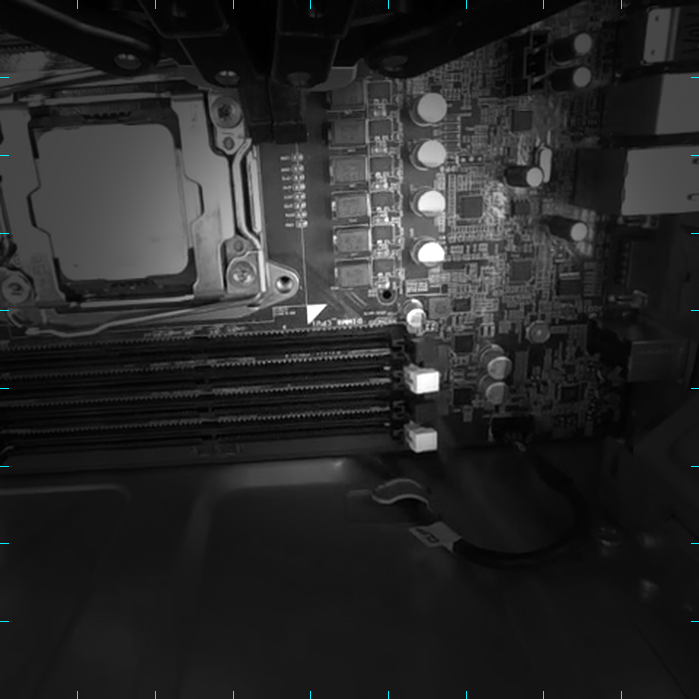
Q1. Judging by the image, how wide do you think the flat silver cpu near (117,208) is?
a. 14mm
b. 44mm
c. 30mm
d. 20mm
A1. b. 44mm

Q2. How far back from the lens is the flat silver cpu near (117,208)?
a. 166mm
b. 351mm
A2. a. 166mm

